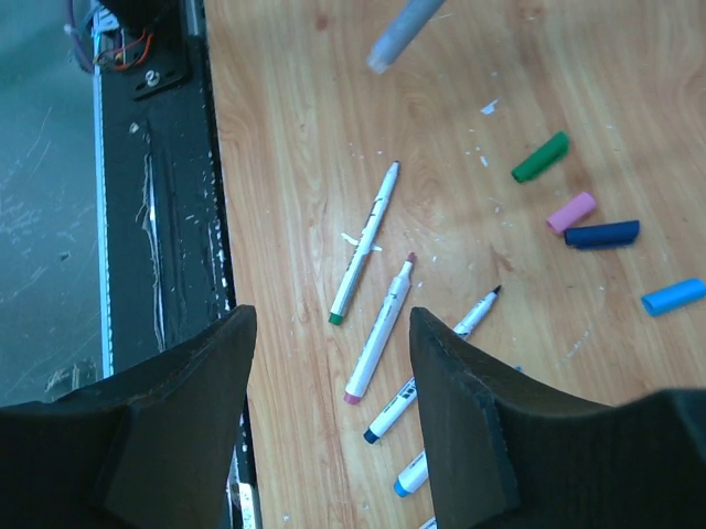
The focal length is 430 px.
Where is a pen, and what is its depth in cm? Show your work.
Location: (346, 289)
Edges: (333, 323), (396, 161)
Size in the image = √((396 − 333)² + (323 − 161)²) = 174 px
Physical size ≈ 12.9 cm
Distance from the camera = focal length × physical size / size in the image = 430 × 12.9 / 174 = 31.9 cm
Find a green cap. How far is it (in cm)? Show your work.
Location: (555, 149)
Edges: (517, 180), (568, 138)
Size in the image = √((568 − 517)² + (180 − 138)²) = 66 px
Physical size ≈ 4.2 cm
Distance from the camera = focal length × physical size / size in the image = 430 × 4.2 / 66 = 27.4 cm
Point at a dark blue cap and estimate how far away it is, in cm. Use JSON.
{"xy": [621, 234], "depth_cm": 26.2}
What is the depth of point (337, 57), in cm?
36.6
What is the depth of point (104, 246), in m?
0.40
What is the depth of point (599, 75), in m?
0.30
